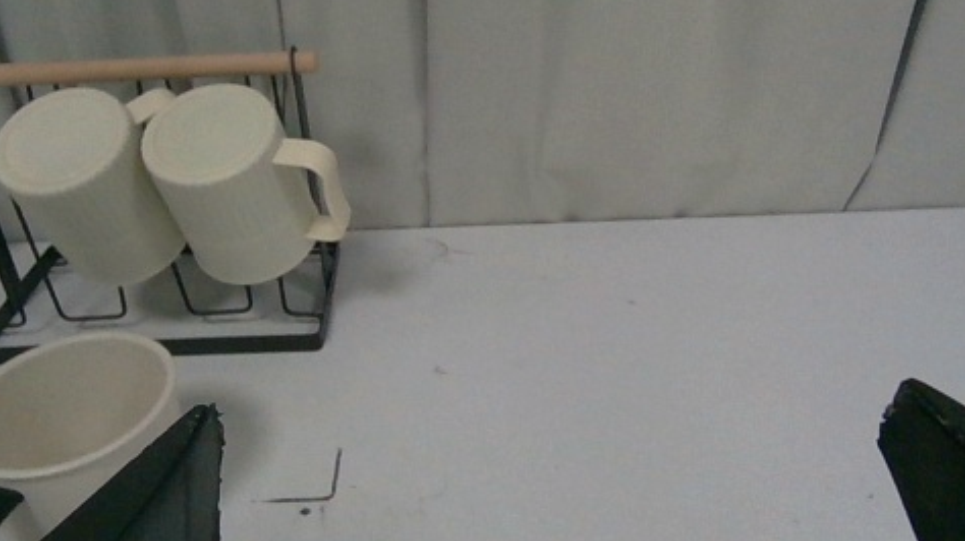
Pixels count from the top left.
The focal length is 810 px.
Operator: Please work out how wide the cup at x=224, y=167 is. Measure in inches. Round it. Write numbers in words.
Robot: three inches
